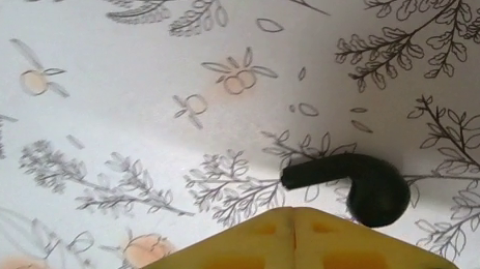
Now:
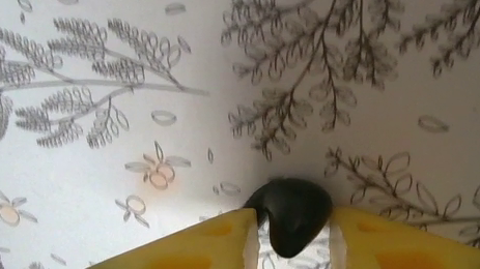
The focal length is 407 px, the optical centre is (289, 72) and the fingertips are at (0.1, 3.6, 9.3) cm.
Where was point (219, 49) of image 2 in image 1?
out of view
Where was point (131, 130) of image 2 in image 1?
[226, 29]
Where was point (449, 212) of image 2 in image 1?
out of view
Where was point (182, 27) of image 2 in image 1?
out of view
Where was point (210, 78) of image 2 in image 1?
[337, 0]
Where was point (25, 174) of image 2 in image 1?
[75, 44]
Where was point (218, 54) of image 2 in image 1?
out of view
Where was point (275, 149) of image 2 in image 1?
[371, 82]
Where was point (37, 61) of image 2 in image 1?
out of view
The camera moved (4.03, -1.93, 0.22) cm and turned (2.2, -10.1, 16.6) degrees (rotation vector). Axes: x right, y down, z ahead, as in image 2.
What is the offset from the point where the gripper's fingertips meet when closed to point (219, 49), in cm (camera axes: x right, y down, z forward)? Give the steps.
Same point in image 1: out of view, so can't triangulate
Depth by eye ~ 8.7 cm
Right of the camera = (x - centre x) * depth / focal length = (219 - 289) * 8.7 / 407 = -1.5 cm
Down from the camera = (y - centre y) * depth / focal length = (49 - 72) * 8.7 / 407 = -0.5 cm
Offset = (right, down, depth) - fingertips = (-1.5, -0.5, 8.7) - (0.1, 3.6, 9.3) = (-1.6, -4.1, -0.6) cm
Would closing now pinch that exact spot? no
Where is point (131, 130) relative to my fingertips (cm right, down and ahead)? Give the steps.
Same point in image 1: (226, 29)
Lens distortion: small
Corrected for the turn = (226, 29) rotated by (-2.2, 10.1, -16.6) degrees = (290, 54)
Shift in x = 290 - 131 = 159 px
Pixels from centre = 290 - 289 = 1 px
Depth = (focal length * move right - pixels from centre * move ahead) / shift = (407 * 4.03 - 1 * 0.22) / 159 = (1640.21 - 0.22) / 159 = 1639.99 / 159 = 10.3 cm
Right of the camera = (x - centre x) * depth / focal length = (131 - 289) * 10.3 / 407 = -4.0 cm
Down from the camera = (y - centre y) * depth / focal length = (130 - 72) * 10.3 / 407 = 1.5 cm
Offset = (right, down, depth) - fingertips = (-4.0, 1.5, 10.3) - (0.1, 3.6, 9.3) = (-4.1, -2.1, 1.0) cm
Would closing now pinch that exact spot? no
